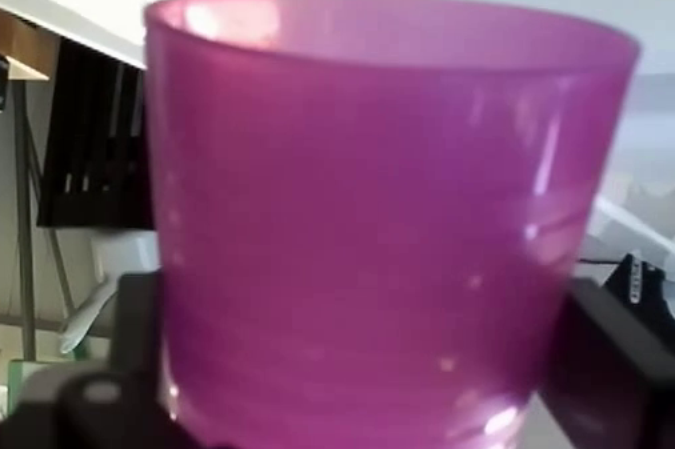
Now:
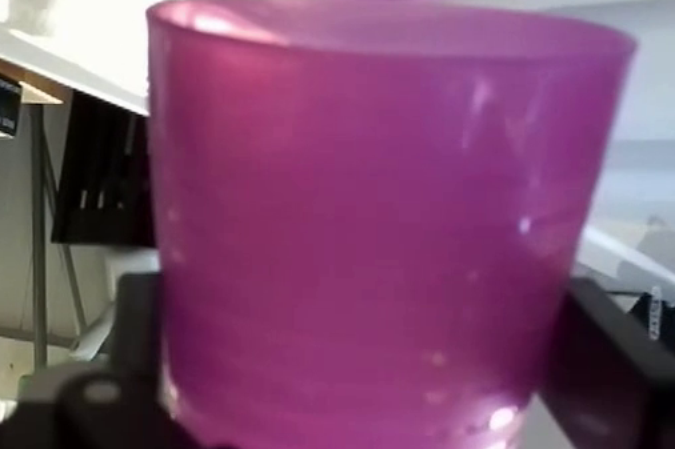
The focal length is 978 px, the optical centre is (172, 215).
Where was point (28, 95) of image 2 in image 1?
[15, 70]
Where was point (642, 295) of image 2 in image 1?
[624, 258]
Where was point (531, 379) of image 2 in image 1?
on the gripper
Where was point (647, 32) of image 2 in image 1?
out of view
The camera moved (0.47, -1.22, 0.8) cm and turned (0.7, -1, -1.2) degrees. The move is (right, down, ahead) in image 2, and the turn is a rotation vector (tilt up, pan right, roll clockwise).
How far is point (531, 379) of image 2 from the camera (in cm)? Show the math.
Same point in image 1: it moves with the camera, so can't triangulate
Estimated depth ≈ 15.0 cm
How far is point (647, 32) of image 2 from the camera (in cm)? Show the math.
Same point in image 1: out of view, so can't triangulate
Estimated depth ≈ 18.8 cm
